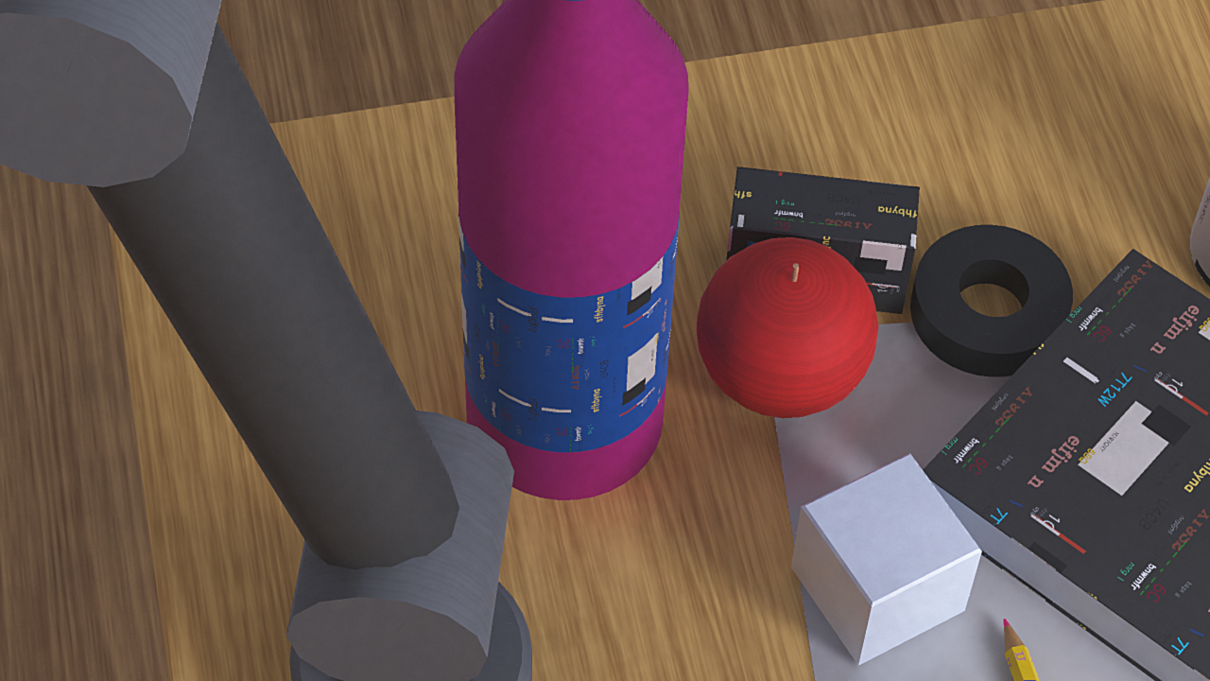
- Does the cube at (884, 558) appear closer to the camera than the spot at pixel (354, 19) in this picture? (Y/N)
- Y
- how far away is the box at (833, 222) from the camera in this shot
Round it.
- 118 centimeters
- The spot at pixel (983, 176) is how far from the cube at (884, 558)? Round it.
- 26 centimeters
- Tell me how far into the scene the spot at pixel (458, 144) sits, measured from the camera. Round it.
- 100 centimeters
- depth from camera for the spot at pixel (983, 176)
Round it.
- 126 centimeters
